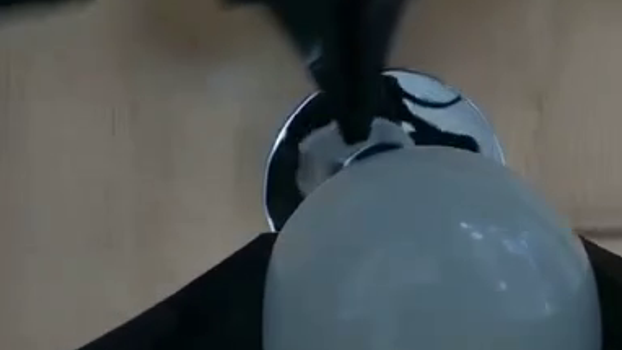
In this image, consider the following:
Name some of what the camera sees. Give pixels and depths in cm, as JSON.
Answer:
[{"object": "white lightbulb", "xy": [432, 293], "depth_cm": 7.5}]

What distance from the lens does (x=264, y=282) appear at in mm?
88

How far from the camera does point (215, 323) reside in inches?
2.84

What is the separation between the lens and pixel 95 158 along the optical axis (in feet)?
0.755

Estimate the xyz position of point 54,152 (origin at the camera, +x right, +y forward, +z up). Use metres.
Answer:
(-0.105, 0.231, 0.010)

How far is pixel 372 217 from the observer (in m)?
0.081

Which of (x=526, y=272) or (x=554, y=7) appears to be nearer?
(x=526, y=272)

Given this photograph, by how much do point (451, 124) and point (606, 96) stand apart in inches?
2.75

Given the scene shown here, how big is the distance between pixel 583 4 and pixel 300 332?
199 millimetres

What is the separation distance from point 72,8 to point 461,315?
0.683 feet

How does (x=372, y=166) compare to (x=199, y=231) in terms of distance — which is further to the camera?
(x=199, y=231)

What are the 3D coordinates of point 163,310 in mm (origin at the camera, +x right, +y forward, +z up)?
(-20, 76, -19)

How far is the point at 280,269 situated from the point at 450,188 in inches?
1.19

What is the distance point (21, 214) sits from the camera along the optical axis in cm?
23.5

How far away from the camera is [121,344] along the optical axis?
0.066 m

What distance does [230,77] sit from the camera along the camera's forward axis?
223mm

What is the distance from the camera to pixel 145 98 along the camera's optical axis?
0.226 metres

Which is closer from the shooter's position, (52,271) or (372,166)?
(372,166)
